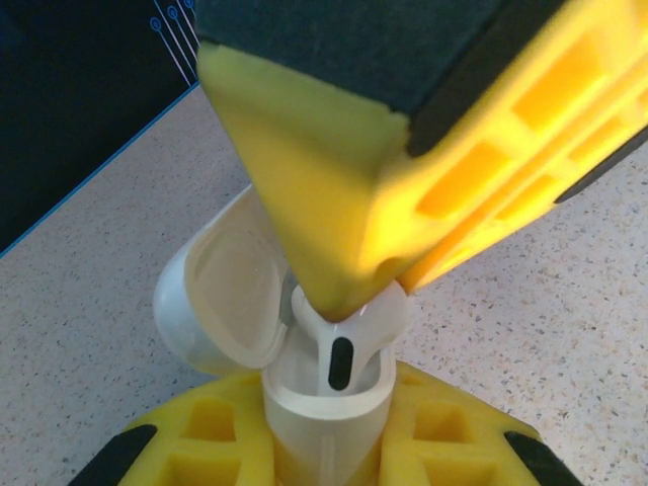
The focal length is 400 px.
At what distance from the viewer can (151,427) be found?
0.061m

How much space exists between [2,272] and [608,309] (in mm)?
530

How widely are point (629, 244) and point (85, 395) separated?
0.381 m

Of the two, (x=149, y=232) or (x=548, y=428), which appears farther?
(x=149, y=232)

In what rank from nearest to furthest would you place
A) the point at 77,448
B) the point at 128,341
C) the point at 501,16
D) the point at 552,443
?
the point at 501,16 → the point at 552,443 → the point at 77,448 → the point at 128,341

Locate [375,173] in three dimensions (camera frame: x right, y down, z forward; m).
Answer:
(0.004, -0.005, 0.031)

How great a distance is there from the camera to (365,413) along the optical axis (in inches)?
2.14

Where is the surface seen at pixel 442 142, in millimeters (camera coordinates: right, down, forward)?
(9, -8, 30)

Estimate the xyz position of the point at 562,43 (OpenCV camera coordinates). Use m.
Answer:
(0.017, -0.014, 0.027)

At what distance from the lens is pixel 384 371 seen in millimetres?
60

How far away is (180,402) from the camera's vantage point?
6.8 centimetres

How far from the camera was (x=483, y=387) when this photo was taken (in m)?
0.215

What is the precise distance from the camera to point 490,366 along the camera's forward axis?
22.1 centimetres

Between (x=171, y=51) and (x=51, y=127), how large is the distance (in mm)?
212

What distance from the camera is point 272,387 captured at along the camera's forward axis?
5.7cm

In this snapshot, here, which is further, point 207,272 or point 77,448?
point 77,448

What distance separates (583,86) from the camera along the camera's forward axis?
3.5cm

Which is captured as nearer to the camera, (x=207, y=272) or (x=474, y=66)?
(x=474, y=66)

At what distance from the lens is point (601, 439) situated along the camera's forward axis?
0.186 meters

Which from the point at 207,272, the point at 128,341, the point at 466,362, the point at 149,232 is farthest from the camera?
the point at 149,232

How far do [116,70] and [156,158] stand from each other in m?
0.158

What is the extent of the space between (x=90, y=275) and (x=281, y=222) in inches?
14.98

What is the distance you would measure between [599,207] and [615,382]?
12.6cm
